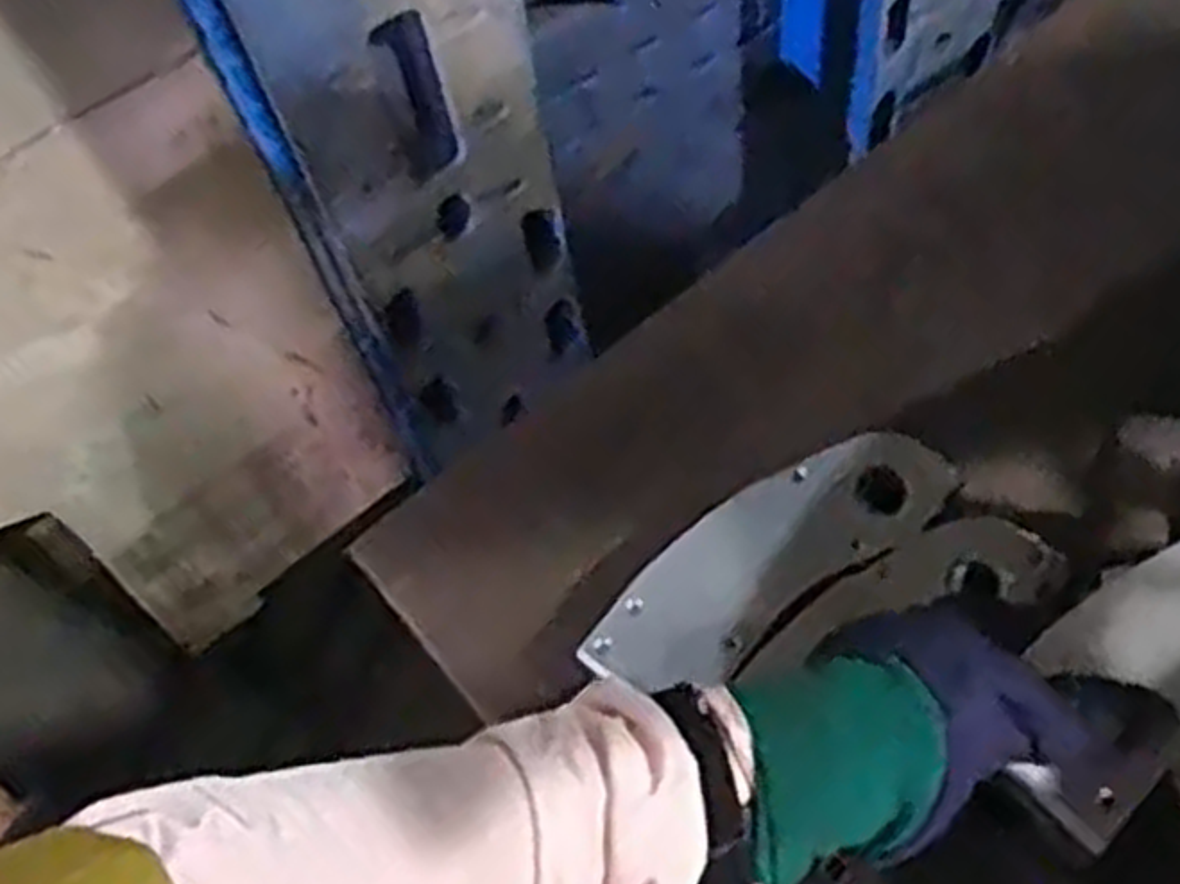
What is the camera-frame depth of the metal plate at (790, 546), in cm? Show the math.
Opposite edges: (603, 677), (913, 440)
Physical span across the view ≈ 17.7 cm
Span in the image = √((913 − 603)² + (677 − 440)²) = 390 px
Focal length ≈ 1290 px
Distance from the camera = focal length × physical span ÷ span in the image = 1290 × 17.7 ÷ 390 = 58.5 cm
